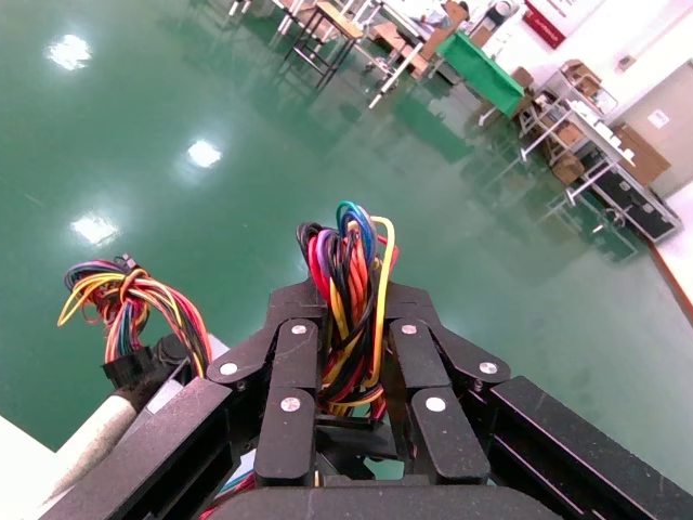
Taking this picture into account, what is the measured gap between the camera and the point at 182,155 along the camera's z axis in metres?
2.210

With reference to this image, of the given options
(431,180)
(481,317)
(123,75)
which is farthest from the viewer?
(431,180)

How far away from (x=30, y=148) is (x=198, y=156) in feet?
2.487

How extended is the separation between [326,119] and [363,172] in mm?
533

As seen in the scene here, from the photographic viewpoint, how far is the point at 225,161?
239.0cm

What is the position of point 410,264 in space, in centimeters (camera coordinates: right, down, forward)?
(37.7, 2.9, 285.3)

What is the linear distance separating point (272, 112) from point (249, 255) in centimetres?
133.9

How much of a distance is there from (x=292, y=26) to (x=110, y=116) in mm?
2515

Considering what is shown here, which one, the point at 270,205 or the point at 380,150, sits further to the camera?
the point at 380,150

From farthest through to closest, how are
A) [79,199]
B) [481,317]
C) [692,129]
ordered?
1. [692,129]
2. [481,317]
3. [79,199]

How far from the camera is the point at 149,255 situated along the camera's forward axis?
172.9 centimetres

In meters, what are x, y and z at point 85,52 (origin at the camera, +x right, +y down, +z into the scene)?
(-1.281, -1.017, 2.220)

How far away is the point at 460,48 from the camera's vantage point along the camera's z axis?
19.011 feet

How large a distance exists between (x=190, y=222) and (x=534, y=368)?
7.235ft

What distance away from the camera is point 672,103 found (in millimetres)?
6355

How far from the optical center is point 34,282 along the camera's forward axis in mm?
1381

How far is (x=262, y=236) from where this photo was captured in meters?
2.202

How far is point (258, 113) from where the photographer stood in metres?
2.912

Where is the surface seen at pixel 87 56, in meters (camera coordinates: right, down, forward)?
(-1.270, -0.995, 2.220)

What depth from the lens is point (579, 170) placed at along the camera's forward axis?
6.553 meters

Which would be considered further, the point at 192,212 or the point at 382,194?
the point at 382,194

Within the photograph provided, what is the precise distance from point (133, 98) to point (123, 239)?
92.6cm

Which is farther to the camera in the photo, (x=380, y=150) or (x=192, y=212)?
(x=380, y=150)
